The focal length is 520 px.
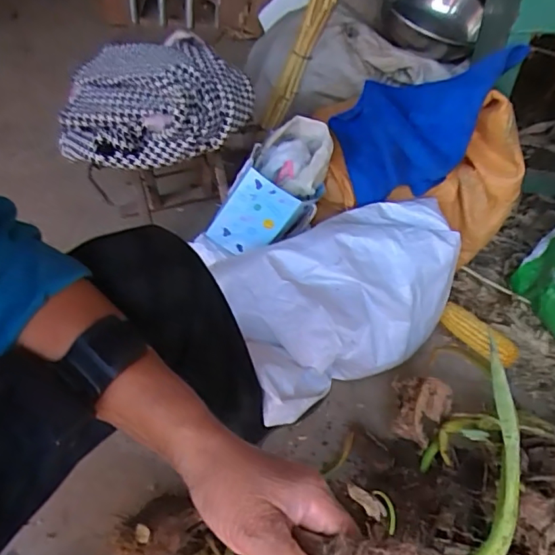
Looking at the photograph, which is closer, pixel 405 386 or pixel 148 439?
pixel 148 439

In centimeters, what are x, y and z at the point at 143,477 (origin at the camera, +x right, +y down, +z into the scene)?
(-19.2, 28.8, 75.0)

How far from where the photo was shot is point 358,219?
2.817 ft

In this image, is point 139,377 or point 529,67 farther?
point 529,67

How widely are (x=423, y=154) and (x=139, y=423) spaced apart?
712 mm

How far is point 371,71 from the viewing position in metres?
1.095

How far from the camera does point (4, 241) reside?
334 mm

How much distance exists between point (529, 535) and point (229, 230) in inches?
23.69

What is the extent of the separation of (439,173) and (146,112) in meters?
0.483

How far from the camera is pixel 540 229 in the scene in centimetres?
108.8

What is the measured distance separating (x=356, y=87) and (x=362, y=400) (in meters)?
0.670

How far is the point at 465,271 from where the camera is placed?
1007mm

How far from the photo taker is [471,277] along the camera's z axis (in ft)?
3.294

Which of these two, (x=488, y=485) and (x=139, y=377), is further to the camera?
(x=488, y=485)

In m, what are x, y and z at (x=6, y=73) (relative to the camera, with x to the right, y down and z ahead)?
(-0.896, -0.672, 1.723)

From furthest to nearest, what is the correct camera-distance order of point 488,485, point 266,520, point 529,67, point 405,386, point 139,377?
point 529,67, point 405,386, point 488,485, point 139,377, point 266,520

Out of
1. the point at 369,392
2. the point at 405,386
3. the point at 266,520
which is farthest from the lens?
the point at 369,392

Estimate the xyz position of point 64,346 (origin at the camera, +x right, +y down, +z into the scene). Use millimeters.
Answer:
(-138, 45, 337)

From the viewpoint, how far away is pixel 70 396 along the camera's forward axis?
319 millimetres

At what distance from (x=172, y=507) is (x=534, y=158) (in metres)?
1.079

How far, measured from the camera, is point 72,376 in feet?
1.085

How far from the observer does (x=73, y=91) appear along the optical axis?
2.802 feet

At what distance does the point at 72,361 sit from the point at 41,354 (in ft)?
0.069
